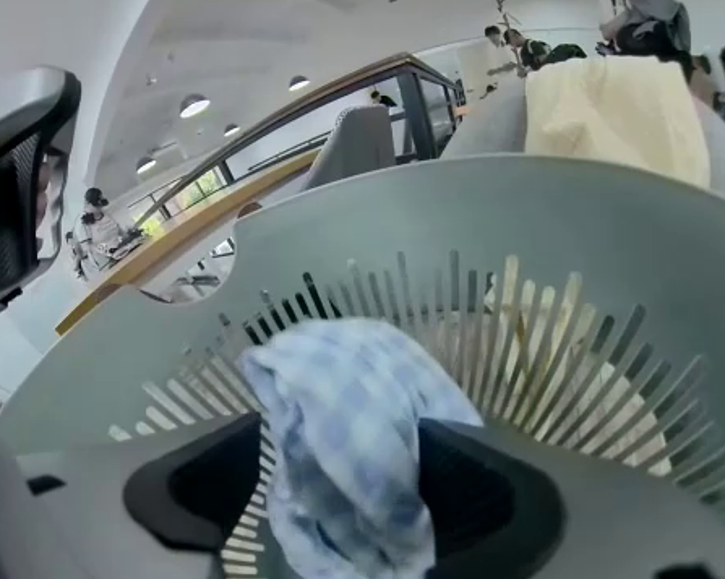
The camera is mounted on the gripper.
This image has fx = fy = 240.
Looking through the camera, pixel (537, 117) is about sixteen centimetres away.
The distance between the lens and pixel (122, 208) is four hundred twenty-four centimetres.
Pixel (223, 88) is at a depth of three hundred ninety-five centimetres.
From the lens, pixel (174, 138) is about four hundred twenty-three centimetres away.
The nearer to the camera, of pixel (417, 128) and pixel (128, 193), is pixel (417, 128).
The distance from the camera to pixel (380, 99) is five hundred nine centimetres.
